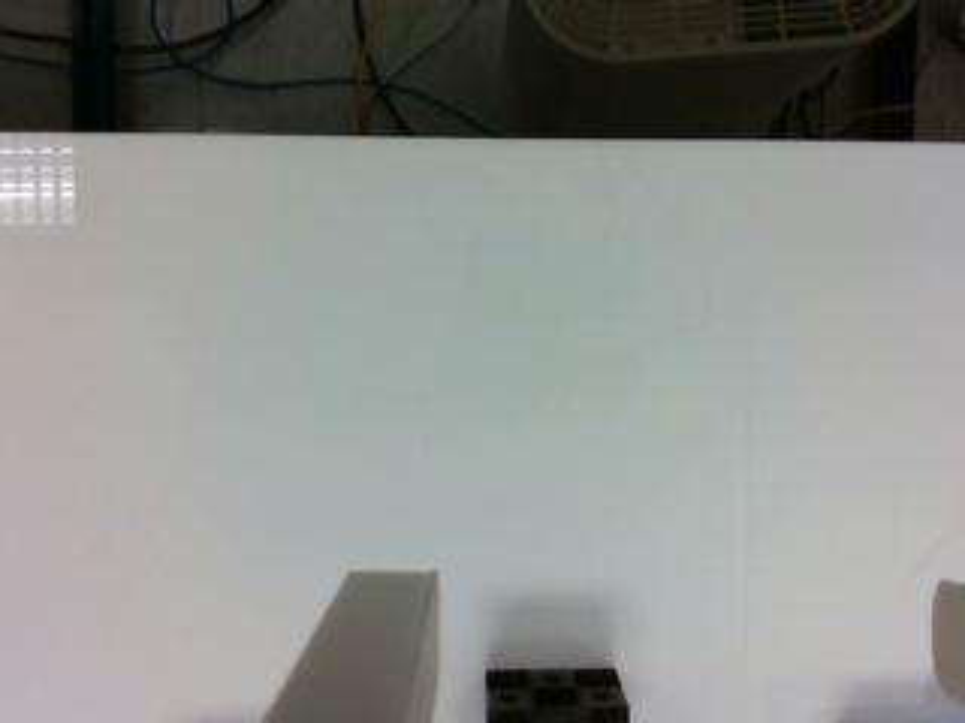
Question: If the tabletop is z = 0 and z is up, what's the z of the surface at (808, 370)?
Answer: Its height is 0 mm.

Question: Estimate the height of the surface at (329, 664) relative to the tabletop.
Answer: Its height is 292 mm.

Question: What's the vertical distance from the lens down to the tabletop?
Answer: It's 402 mm up.

